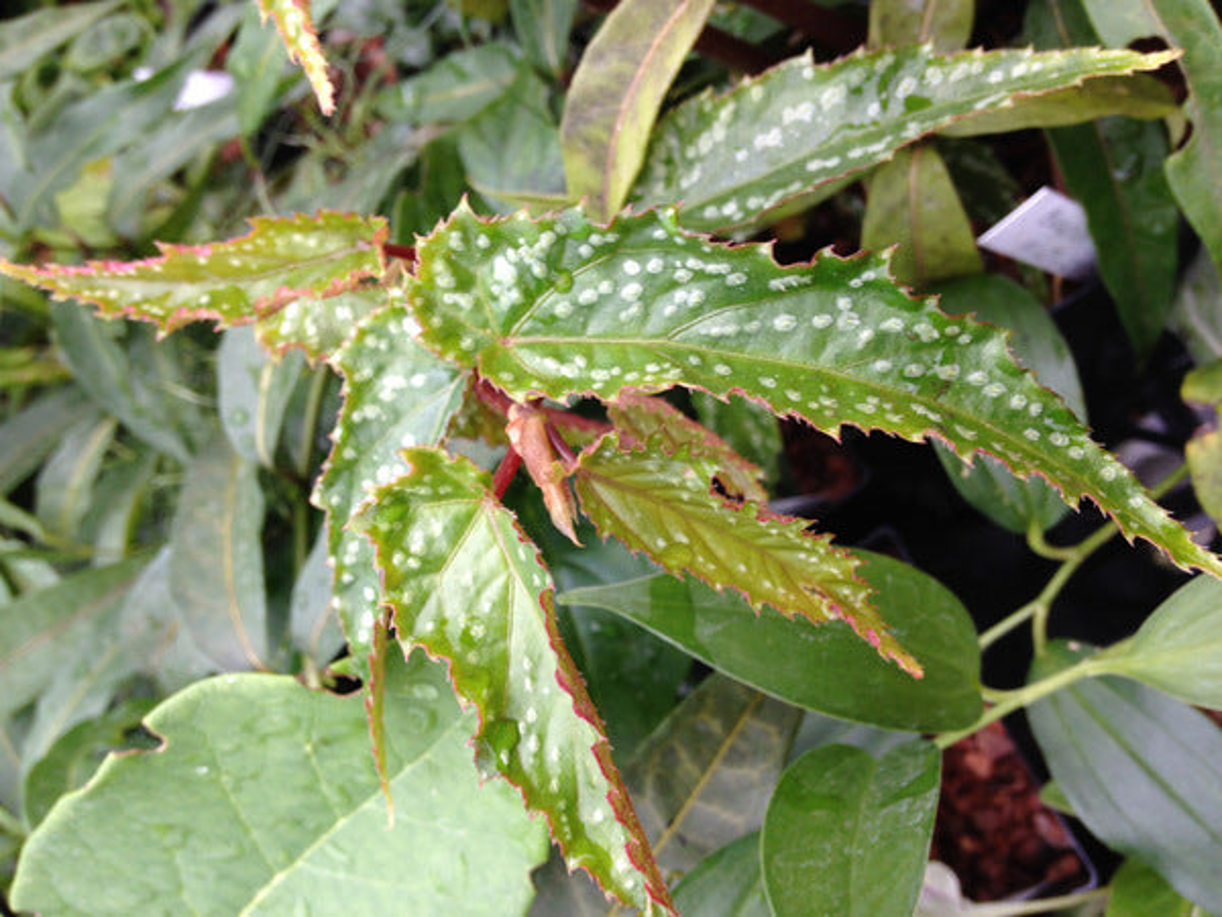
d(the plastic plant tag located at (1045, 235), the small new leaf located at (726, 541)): 13.1 cm.
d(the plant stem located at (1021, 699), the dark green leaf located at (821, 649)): 5.0 cm.
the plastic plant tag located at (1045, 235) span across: 1.8 cm.
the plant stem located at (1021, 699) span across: 0.4 cm.
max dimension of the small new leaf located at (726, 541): 6.3 cm.
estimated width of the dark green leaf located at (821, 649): 3.1 cm.
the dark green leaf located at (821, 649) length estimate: 8.2 cm.
